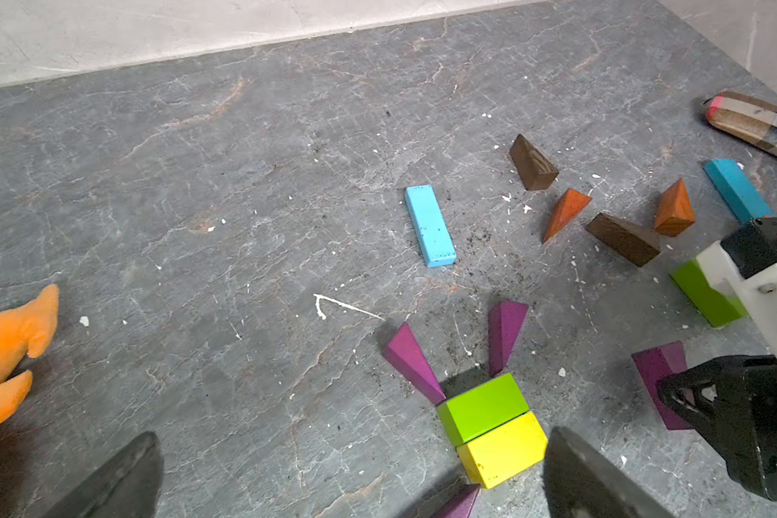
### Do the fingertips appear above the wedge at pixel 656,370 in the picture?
No.

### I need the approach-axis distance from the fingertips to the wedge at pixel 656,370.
7 inches ahead.

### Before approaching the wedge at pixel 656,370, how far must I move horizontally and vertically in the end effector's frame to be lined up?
It's 10 inches to the right and 6 inches down in the gripper's frame.

